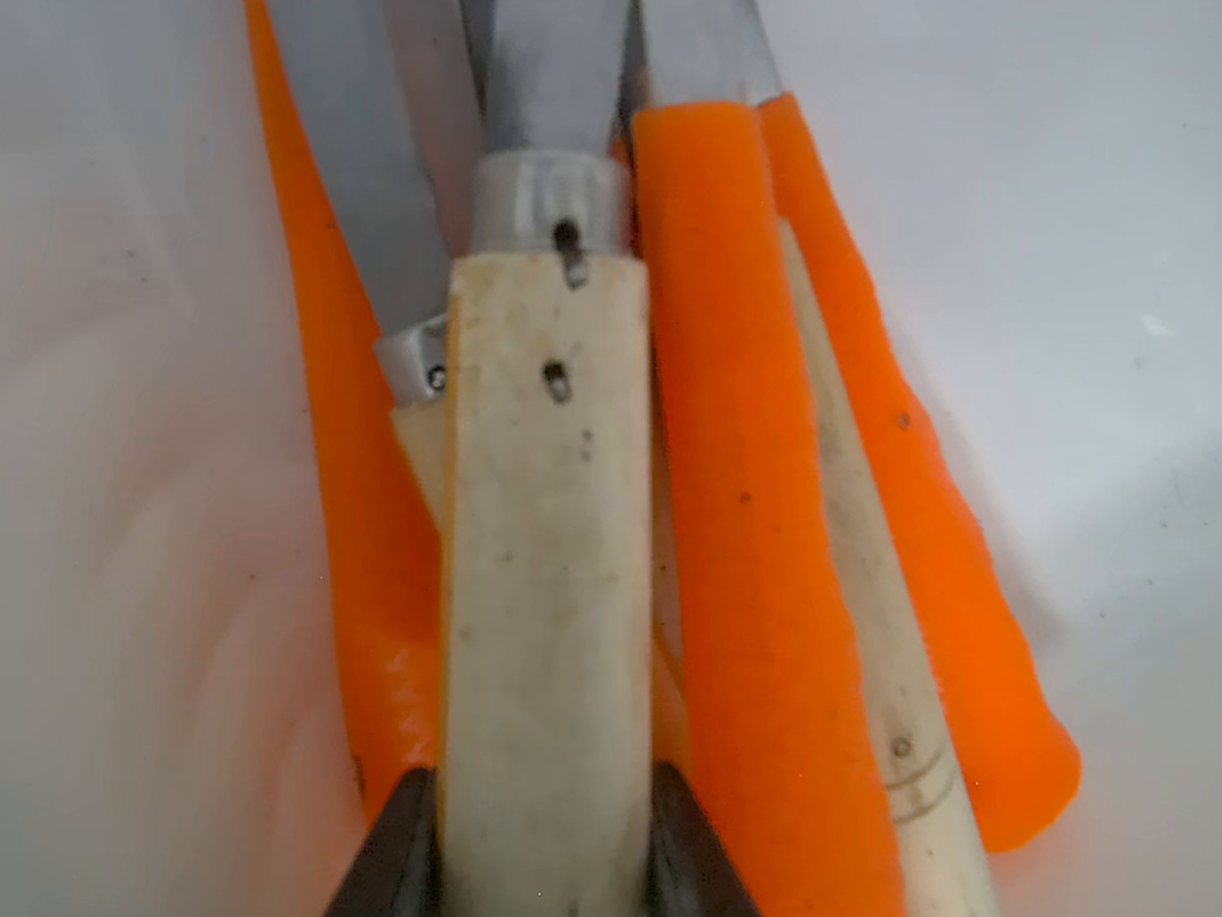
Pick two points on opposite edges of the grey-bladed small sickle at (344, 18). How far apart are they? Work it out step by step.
Physical span ≈ 1.2 cm
Edges: (276, 32), (385, 10)
Apparent span = sqrt((385 - 276)^2 + (32 - 10)^2) = 111 px
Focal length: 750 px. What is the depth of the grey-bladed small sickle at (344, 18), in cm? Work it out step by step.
Depth = focal length * physical span / apparent span = 750 * 1.2 / 111 = 8.1 cm
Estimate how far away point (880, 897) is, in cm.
8.4
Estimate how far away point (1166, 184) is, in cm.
14.6
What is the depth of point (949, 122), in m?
0.132
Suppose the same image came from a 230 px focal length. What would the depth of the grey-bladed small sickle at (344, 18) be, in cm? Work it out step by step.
Depth = focal length * physical span / apparent span = 230 * 1.2 / 111 = 2.5 cm
